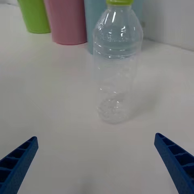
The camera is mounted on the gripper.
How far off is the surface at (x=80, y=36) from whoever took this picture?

The depth is 50.6 cm.

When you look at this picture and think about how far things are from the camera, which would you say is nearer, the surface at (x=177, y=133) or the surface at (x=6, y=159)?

The surface at (x=6, y=159).

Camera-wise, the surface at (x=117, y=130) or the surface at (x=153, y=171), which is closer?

The surface at (x=153, y=171) sits closer.

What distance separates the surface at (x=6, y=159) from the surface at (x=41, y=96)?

Estimated: 24.0 cm.

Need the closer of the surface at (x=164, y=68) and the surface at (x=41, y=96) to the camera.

The surface at (x=41, y=96) is the nearer one.

